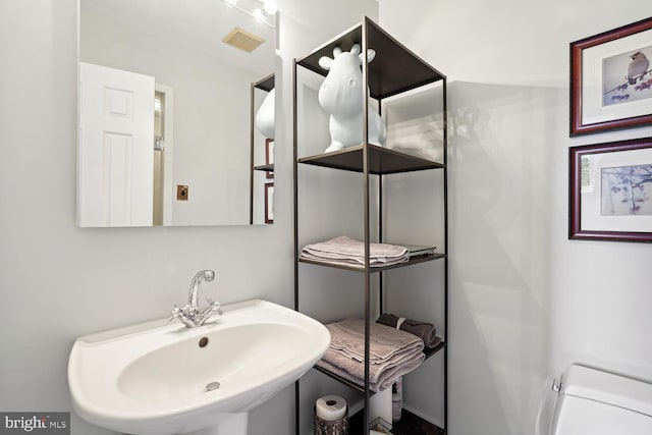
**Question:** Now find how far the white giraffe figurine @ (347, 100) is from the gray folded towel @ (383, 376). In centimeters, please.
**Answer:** 83.3 centimeters

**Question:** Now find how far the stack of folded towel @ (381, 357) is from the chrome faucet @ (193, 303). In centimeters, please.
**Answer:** 56.2 centimeters

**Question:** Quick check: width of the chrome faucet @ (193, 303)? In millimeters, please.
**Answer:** 155 millimeters

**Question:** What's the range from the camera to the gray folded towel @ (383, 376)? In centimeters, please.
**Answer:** 111.3 centimeters

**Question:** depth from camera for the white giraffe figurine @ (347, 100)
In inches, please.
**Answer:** 45.6 inches

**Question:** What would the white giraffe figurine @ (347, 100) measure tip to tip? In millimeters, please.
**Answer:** 307 millimeters

